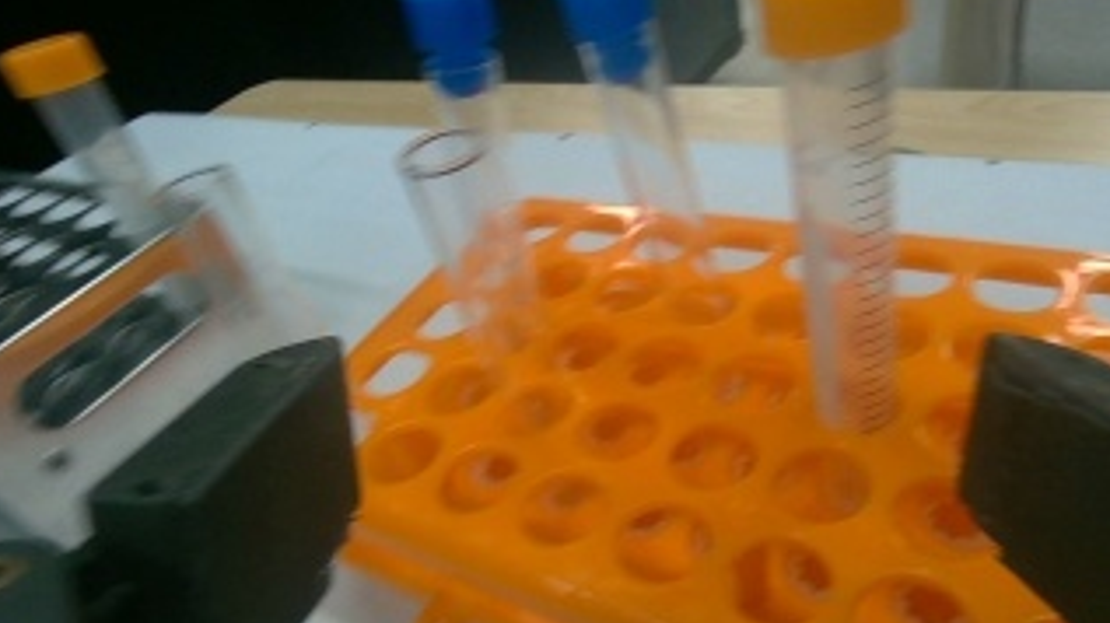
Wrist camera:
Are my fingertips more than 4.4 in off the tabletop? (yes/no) no
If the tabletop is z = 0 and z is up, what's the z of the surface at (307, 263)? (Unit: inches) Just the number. 0.0
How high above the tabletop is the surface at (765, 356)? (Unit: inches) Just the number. 1.9
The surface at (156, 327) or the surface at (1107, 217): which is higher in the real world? surface at (156, 327)
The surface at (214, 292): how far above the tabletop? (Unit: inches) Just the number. 1.9
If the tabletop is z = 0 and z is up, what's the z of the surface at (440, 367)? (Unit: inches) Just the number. 1.9
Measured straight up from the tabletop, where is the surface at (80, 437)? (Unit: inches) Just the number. 1.5
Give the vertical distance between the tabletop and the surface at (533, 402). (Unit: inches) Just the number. 1.8
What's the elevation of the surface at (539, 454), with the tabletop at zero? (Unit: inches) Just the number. 1.9
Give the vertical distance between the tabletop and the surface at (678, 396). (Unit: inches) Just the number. 1.9
